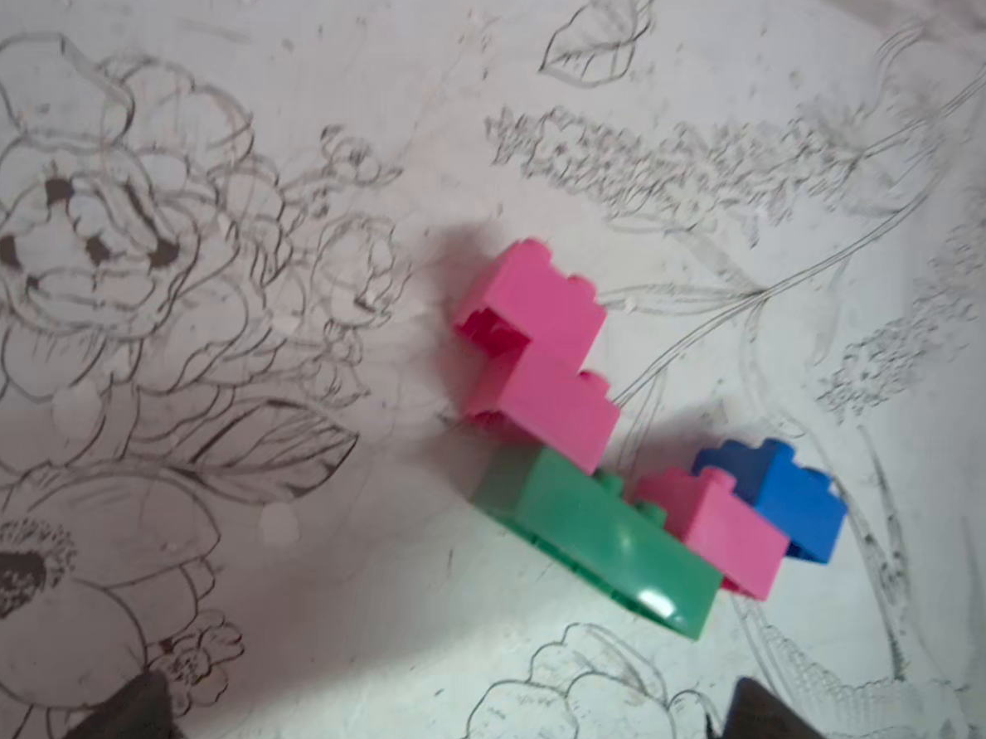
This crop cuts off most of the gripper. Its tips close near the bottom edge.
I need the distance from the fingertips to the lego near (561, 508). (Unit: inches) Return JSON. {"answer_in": 2.3}
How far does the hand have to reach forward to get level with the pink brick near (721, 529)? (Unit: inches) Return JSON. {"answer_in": 2.3}
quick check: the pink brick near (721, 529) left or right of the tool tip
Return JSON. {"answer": "right"}
